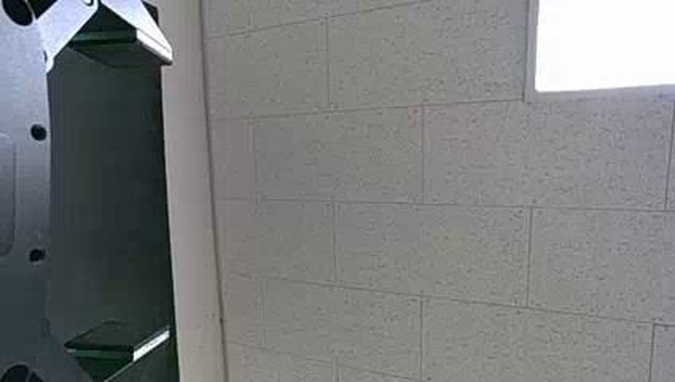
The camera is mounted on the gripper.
Question: Quick one: depth of the spot at pixel [180, 45] (cm)? Round it. Say it as you would aloud.
Answer: One hundred sixteen centimetres.

Question: In this photo, does the spot at pixel [441, 129] lie less than 50 centimetres from the point the shot was taken from? Yes or no?
Answer: No.

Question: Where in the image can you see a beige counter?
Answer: No beige counter in view.

Question: Locate a bright white rectangular panel with one point.
Answer: [605, 43]

